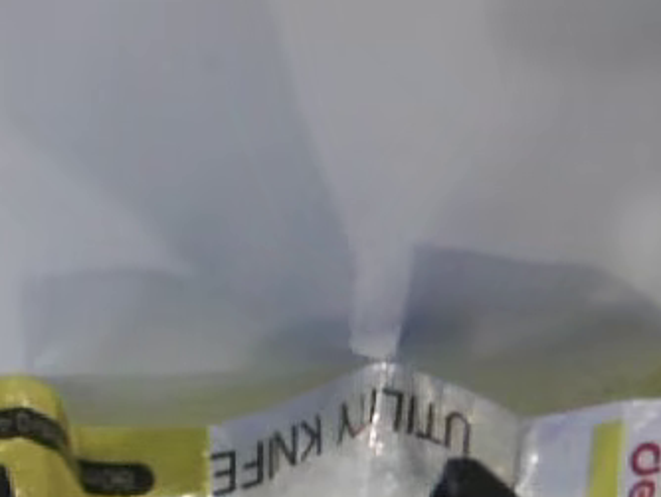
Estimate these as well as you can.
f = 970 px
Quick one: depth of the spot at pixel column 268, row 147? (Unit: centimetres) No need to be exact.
Maybe 12 centimetres.
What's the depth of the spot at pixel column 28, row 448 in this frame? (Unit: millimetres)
It's 125 millimetres away.
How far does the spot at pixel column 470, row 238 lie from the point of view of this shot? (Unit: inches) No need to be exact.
The spot at pixel column 470, row 238 sits about 5 inches away.
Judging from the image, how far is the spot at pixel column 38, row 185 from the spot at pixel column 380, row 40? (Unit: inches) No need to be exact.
I get 2 inches.
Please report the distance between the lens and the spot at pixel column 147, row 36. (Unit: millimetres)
I'd say 113 millimetres.
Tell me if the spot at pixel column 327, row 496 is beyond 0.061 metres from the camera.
yep
